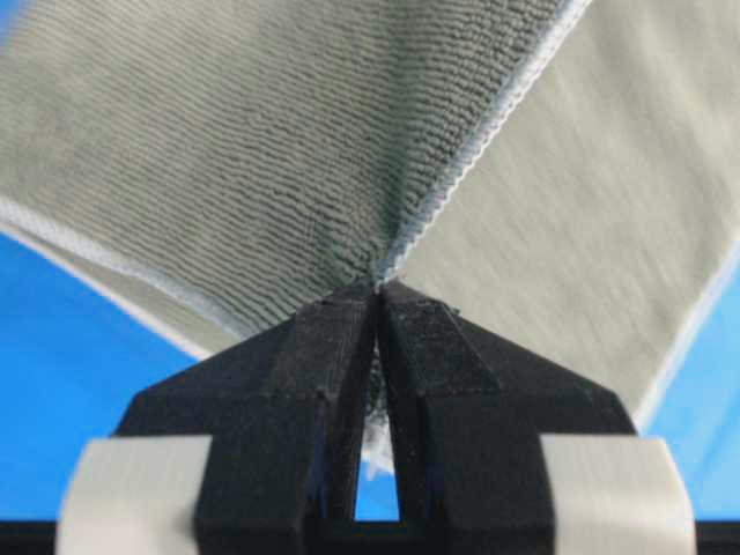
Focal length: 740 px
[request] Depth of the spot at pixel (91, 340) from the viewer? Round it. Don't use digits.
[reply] eleven inches
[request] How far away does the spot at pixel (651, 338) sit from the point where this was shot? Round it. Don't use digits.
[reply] eleven inches
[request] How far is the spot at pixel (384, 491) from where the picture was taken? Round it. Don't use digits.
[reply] eleven inches
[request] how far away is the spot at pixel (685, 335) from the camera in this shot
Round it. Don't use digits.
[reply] eleven inches
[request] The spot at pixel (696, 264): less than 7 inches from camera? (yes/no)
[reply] no
